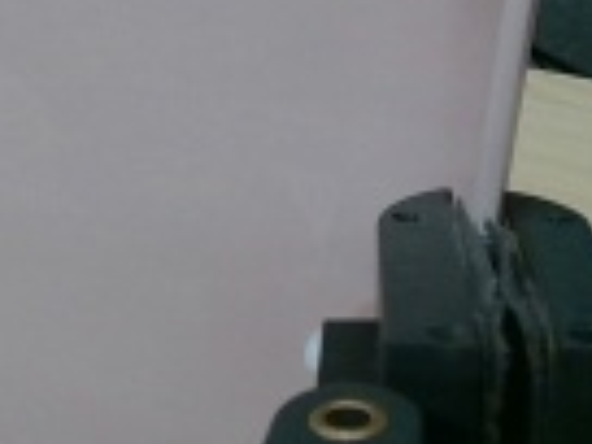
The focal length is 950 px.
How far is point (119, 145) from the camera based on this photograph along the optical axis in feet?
0.489

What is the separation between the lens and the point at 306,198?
0.130 m

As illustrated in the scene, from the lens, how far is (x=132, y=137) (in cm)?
14.7

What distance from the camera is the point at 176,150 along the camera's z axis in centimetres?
14.3

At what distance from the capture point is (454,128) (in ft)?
0.382

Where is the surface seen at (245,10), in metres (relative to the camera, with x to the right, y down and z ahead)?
(-0.007, -0.030, 0.134)

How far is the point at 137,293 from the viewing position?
150 mm

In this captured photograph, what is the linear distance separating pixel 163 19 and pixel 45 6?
0.081 ft

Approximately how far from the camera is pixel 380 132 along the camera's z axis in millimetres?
122

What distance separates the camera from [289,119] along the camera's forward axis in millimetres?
131

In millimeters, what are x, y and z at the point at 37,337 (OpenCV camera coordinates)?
(-43, 19, 164)

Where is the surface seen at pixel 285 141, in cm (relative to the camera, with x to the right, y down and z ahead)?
(-0.1, -1.1, 13.1)

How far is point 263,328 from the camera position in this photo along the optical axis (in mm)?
137
